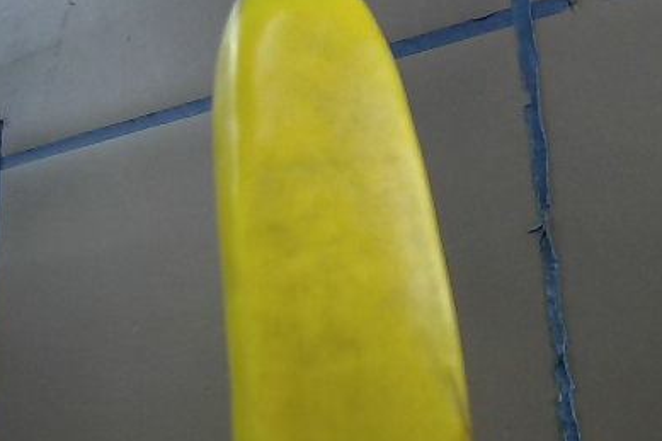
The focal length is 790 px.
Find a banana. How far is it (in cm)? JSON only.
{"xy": [353, 426], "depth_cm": 11.7}
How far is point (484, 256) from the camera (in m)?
0.388
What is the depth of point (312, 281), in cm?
12.3
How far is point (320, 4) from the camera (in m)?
0.142
